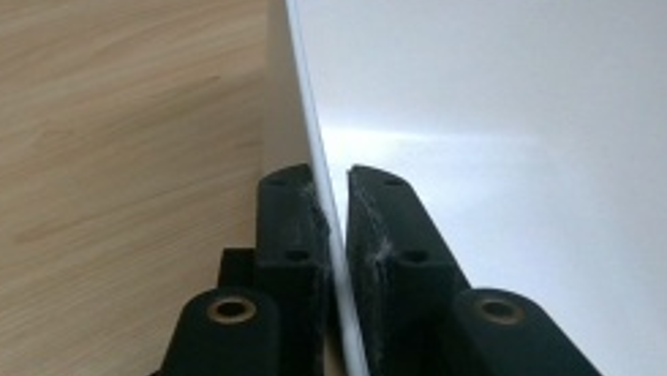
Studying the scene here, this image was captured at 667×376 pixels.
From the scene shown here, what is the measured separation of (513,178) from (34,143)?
240mm

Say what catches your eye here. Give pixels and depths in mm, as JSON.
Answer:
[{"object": "white tub", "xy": [652, 118], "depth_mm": 270}]

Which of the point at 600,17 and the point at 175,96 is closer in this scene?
the point at 600,17

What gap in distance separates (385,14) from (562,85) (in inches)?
3.71

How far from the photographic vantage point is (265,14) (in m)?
0.407

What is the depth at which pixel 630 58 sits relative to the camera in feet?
0.904

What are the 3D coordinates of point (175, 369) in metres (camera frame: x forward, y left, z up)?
(0.062, 0.017, -0.019)

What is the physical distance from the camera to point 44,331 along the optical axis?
0.723 feet

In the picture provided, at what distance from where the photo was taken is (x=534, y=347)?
6.8cm

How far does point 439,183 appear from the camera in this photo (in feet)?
0.931

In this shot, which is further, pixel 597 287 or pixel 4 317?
pixel 597 287

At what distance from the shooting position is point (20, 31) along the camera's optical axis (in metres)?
0.357

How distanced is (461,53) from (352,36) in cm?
5.2

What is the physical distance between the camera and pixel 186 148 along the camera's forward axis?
0.303m

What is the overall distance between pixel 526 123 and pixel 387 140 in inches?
2.77

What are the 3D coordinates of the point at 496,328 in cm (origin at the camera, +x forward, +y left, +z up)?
(7.1, -1.9, -1.7)

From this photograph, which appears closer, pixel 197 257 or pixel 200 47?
pixel 197 257

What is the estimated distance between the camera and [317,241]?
0.281ft
